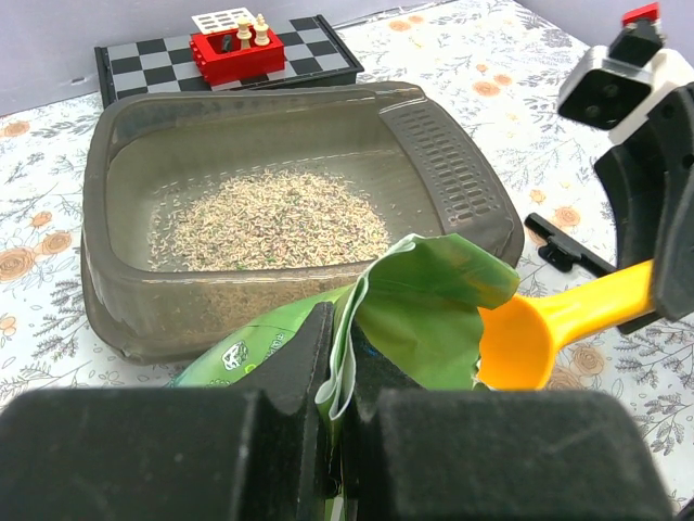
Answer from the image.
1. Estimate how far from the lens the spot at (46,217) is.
~42.9 cm
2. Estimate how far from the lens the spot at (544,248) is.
~43.5 cm
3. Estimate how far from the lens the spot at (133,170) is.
~41.7 cm
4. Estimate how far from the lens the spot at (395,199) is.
~46.0 cm
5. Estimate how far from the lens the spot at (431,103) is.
~43.8 cm
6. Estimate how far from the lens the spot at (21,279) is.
~38.7 cm
